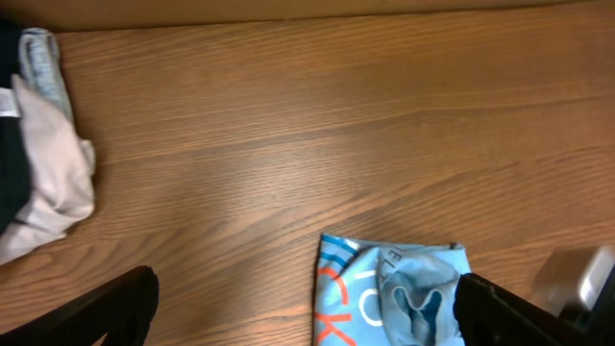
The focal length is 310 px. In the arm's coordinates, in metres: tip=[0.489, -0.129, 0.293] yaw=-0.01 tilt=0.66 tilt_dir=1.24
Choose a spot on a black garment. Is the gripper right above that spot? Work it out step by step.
Black garment: at (15, 173)
Spot straight below the gripper: (249, 240)
Error right in the picture ≈ -0.204 m
Error up in the picture ≈ 0.060 m
Picture right, in the arm's axes = (cos(yaw), sin(yaw)) = (cos(-0.01), sin(-0.01)) = (1.000, -0.010)
Picture up, in the arm's axes = (-sin(yaw), cos(yaw)) = (0.010, 1.000)
Move = error right × picture right + error up × picture up = -0.204 × (1.000, -0.010) + 0.060 × (0.010, 1.000) = (-0.203, 0.062) m
New position = tip + move = (0.489, -0.129) + (-0.203, 0.062) = (0.286, -0.067) m
Length of the move = √((-0.203)² + 0.062²) = 0.212 m
Lined up (within 0.02 m)? 0.212 ≥ 0.02, so no
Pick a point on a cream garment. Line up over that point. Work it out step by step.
Cream garment: at (61, 154)
Spot straight below the gripper: (249, 240)
Error right in the picture ≈ -0.175 m
Error up in the picture ≈ 0.079 m
Picture right, in the arm's axes = (cos(yaw), sin(yaw)) = (cos(-0.01), sin(-0.01)) = (1.000, -0.010)
Picture up, in the arm's axes = (-sin(yaw), cos(yaw)) = (0.010, 1.000)
Move = error right × picture right + error up × picture up = -0.175 × (1.000, -0.010) + 0.079 × (0.010, 1.000) = (-0.174, 0.081) m
New position = tip + move = (0.489, -0.129) + (-0.174, 0.081) = (0.315, -0.048) m
Length of the move = √((-0.174)² + 0.081²) = 0.192 m
Lined up to begin with (within 0.02 m)? 0.192 ≥ 0.02, so no
